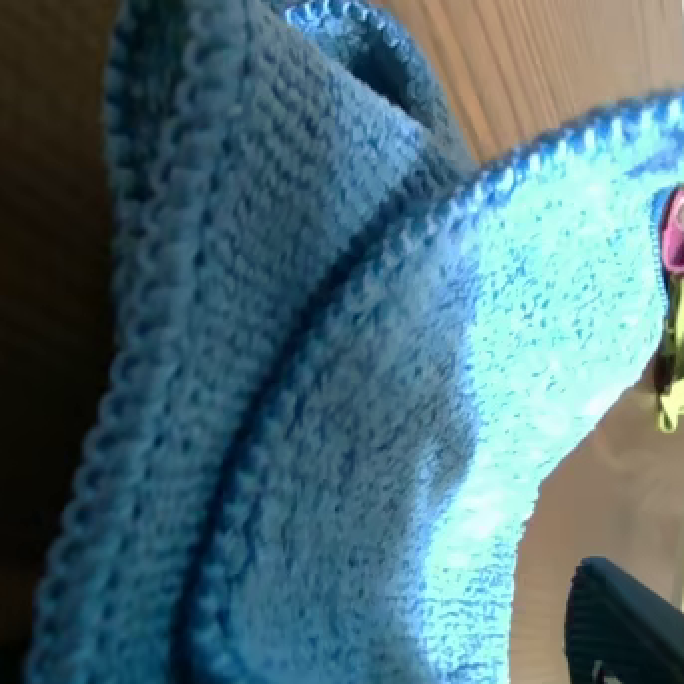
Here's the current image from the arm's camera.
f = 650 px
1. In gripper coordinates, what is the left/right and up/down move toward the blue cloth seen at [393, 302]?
6 mm right and 41 mm up
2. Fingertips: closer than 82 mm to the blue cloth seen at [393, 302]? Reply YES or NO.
YES
